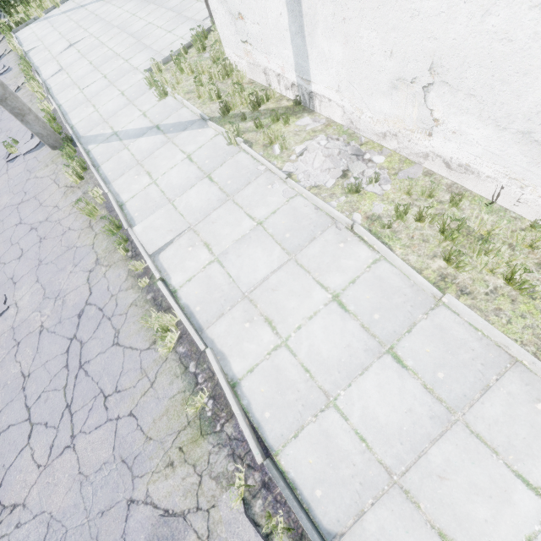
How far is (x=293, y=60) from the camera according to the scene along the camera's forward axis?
5598 mm

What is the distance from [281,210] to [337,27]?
296 centimetres

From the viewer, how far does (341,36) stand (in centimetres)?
434

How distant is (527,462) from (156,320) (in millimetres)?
4798

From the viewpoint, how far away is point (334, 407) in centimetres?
344

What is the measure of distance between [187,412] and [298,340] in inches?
74.6

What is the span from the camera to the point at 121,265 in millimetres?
5488

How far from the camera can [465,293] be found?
144 inches

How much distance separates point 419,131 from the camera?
14.3 ft

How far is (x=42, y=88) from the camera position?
1085 centimetres

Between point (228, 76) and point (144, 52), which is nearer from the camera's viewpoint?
point (228, 76)

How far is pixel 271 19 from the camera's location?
532 cm

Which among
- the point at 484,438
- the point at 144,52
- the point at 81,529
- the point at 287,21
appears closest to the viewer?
the point at 484,438

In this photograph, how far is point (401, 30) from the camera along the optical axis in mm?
3576

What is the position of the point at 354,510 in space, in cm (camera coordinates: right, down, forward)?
(92, 263, 296)

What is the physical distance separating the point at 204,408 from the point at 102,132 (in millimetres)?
8553

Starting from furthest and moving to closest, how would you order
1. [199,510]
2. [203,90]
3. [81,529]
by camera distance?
[203,90], [81,529], [199,510]

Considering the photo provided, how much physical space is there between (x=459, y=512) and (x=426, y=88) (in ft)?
16.9

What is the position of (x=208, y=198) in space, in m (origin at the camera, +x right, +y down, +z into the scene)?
(-1.32, -1.53, 5.73)

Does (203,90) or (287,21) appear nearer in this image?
(287,21)

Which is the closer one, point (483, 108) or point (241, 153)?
point (483, 108)

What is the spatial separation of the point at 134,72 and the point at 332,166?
29.3 feet

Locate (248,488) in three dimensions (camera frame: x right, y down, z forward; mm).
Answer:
(-236, 2386, 2965)
